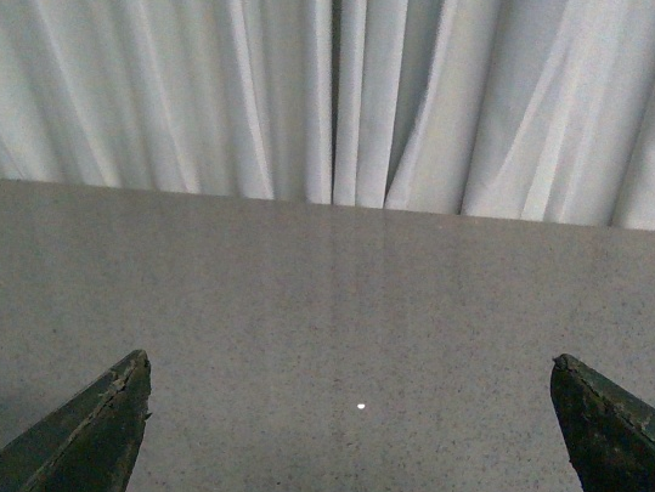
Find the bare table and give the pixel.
(348,276)
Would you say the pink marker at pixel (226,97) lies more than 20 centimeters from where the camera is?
This photo doesn't show any pink marker.
